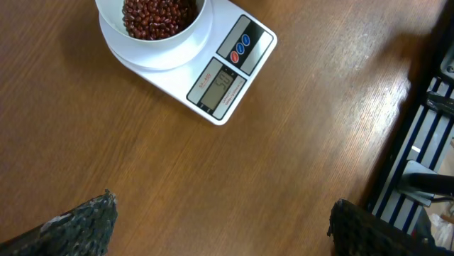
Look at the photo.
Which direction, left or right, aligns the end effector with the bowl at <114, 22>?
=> Left.
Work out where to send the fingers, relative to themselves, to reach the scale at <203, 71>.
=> 3.1 cm to the left / 0.5 cm up / 23.6 cm forward.
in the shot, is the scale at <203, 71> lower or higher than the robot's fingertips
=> Higher.
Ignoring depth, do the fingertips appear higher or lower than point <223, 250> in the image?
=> Higher.
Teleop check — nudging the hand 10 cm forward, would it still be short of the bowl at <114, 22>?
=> Yes.
